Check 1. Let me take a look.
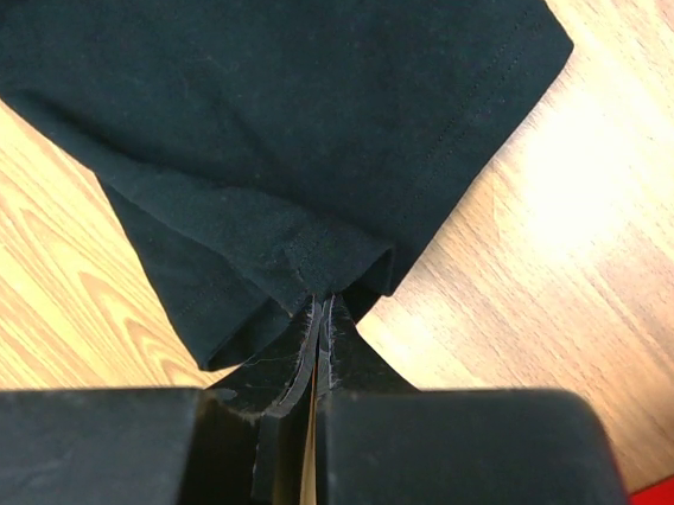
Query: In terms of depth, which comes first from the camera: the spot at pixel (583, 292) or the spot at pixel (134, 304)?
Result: spot at pixel (583, 292)
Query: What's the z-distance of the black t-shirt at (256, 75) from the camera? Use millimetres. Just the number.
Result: 192
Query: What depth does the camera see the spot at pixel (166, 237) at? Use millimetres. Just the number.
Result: 219
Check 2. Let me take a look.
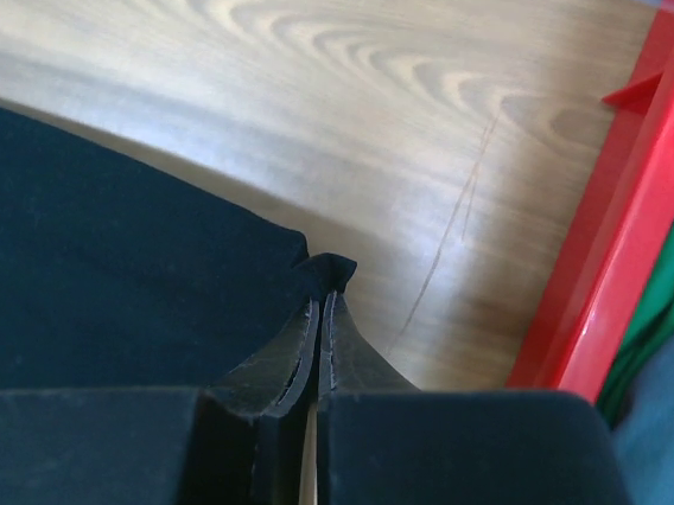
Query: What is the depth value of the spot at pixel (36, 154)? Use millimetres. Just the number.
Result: 218
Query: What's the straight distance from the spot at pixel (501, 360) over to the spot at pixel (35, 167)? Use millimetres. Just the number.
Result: 235
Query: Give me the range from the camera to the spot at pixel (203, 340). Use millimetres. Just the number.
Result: 213
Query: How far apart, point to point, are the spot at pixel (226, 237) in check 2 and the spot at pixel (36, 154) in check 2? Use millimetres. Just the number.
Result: 100
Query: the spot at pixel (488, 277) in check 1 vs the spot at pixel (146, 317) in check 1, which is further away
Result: spot at pixel (146, 317) in check 1
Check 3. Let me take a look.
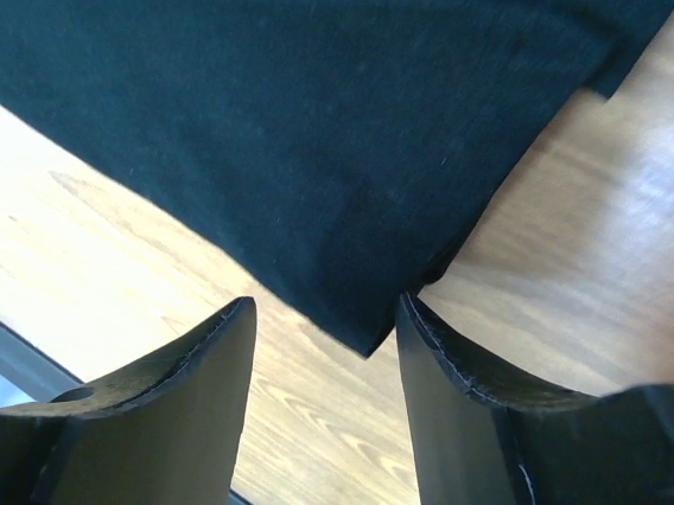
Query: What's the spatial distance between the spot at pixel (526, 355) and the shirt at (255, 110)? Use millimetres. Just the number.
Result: 127
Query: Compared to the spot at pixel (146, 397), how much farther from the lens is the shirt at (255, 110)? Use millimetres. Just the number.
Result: 85
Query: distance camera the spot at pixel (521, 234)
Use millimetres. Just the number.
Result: 141
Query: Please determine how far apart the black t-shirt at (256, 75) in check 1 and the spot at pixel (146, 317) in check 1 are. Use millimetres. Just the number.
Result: 140
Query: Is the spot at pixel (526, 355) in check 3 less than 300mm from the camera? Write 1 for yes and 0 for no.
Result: 1
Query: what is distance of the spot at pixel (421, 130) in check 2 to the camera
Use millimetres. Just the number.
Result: 209
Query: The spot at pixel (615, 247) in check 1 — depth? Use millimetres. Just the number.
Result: 186
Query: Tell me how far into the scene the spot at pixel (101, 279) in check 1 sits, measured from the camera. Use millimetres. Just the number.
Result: 250
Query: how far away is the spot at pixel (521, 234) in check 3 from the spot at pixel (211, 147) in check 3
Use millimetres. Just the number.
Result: 114
